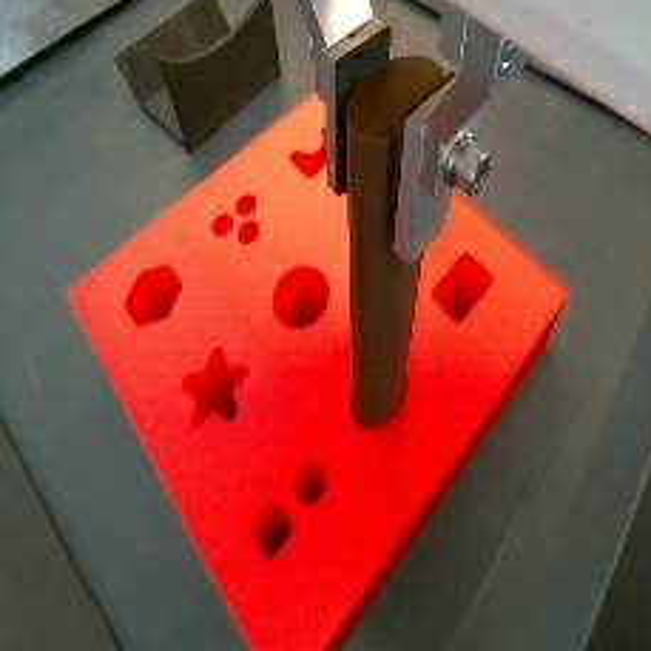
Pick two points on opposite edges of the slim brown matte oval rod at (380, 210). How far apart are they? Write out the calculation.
True size ≈ 14.6 cm
Endpoints: (356, 418), (398, 59)
Apparent size = √((398 - 356)² + (418 - 59)²) = 361 px
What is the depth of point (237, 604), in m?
0.205
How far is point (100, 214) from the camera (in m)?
0.386
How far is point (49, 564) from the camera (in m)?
0.248
